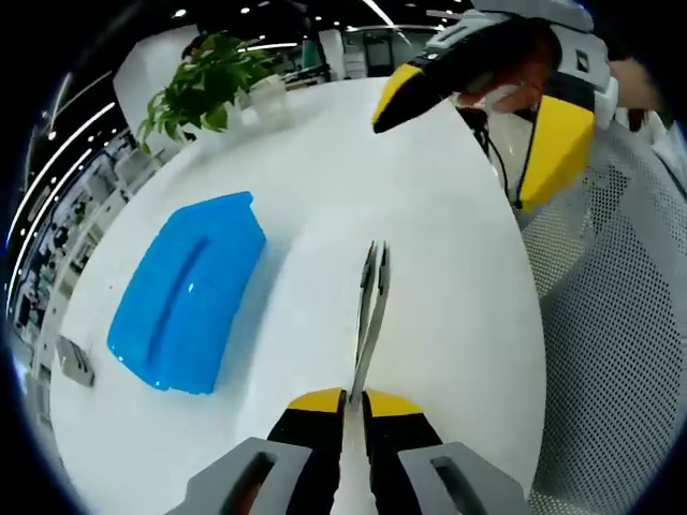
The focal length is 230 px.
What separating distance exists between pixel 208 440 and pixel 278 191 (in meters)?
0.272

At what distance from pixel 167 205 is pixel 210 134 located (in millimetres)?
231

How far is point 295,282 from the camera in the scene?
0.574 feet

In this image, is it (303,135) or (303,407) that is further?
(303,135)

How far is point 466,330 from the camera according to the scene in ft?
0.443

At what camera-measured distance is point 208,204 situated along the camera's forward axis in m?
0.179

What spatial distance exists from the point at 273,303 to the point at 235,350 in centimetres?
4.8

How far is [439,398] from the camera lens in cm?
11.5

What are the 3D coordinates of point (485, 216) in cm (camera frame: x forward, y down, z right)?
(18.9, -6.1, 12.7)

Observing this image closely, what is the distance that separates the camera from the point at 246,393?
12.9 cm

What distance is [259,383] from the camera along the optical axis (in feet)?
0.435

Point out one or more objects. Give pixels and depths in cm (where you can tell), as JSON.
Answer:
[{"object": "container", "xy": [188, 291], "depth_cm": 18.5}, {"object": "tweezers", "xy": [377, 308], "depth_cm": 15.3}, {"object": "mesh chair", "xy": [612, 269]}]

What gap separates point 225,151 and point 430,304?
1.865 feet

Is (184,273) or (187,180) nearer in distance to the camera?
(184,273)

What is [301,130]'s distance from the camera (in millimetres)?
397

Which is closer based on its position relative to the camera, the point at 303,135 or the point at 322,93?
the point at 303,135

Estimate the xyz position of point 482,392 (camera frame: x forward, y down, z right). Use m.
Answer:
(0.111, 0.070, 0.078)

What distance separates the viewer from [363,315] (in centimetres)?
15.1
